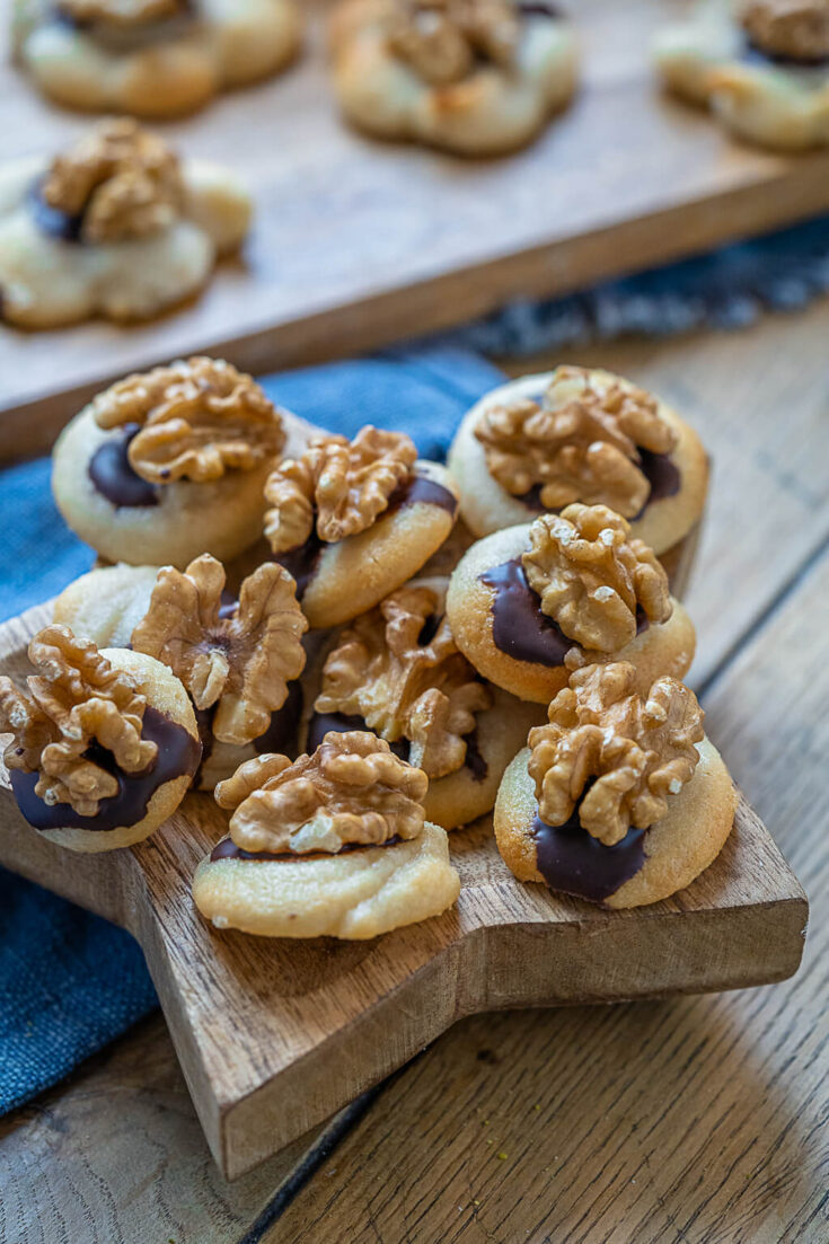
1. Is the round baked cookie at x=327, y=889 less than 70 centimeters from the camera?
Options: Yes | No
Yes
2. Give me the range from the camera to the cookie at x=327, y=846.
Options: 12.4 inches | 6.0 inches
12.4 inches
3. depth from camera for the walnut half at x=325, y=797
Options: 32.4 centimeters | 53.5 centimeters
32.4 centimeters
